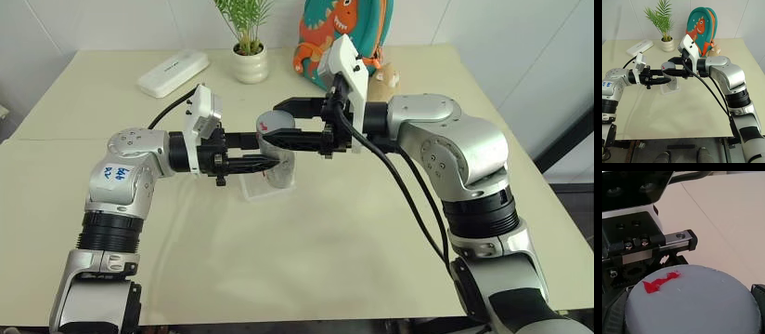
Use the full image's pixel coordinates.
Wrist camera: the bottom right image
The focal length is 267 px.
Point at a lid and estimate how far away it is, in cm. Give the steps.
Pixel: (691, 313)
Edges: (626, 323), (760, 323)
Size in pixels = 760 - 626 = 134 px
Physical size ≈ 4.5 cm
Depth = focal length × physical size / size in pixels = 267 × 4.5 / 134 = 9.0 cm
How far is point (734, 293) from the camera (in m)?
0.10
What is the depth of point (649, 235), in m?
0.16
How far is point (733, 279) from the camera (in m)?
0.11
